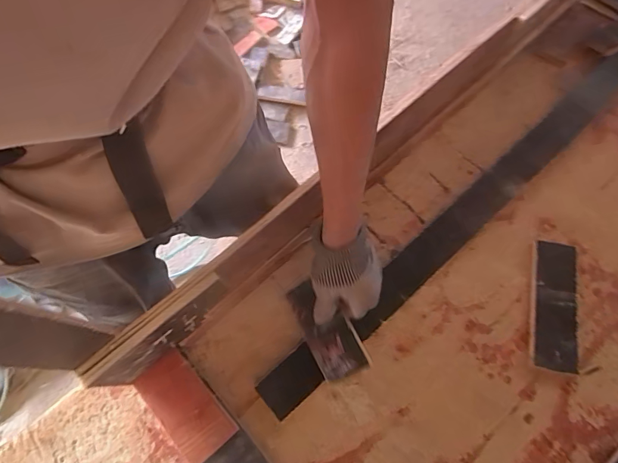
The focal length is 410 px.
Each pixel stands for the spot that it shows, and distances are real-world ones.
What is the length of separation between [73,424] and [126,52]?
574 millimetres

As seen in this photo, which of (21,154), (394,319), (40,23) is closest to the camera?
(40,23)

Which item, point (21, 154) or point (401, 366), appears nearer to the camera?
point (21, 154)

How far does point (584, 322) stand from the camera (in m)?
0.60

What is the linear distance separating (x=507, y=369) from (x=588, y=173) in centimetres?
37.1

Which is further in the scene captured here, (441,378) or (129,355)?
(441,378)

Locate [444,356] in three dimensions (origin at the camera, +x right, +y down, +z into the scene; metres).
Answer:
(0.198, 0.182, 0.596)

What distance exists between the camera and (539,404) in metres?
0.56

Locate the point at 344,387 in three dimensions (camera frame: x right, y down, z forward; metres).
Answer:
(0.050, 0.222, 0.579)

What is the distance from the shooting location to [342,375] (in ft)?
1.70

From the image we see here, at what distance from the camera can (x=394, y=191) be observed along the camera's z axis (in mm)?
689

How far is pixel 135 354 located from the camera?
489 mm

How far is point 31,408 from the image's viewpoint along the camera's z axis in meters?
1.18

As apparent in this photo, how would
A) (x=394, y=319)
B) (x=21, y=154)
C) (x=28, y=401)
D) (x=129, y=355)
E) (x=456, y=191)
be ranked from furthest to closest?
1. (x=28, y=401)
2. (x=456, y=191)
3. (x=394, y=319)
4. (x=129, y=355)
5. (x=21, y=154)

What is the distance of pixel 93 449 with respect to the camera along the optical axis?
56.6 cm

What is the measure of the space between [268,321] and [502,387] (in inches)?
13.60

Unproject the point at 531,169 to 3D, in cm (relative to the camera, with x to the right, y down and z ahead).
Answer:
(36.3, -10.0, 66.5)

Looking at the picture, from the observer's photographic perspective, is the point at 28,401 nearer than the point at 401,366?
No

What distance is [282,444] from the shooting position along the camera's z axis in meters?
0.56

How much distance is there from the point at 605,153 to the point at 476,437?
20.95 inches

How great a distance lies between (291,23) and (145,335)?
1463mm

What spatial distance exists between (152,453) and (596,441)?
60.2 centimetres

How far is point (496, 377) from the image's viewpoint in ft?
1.90
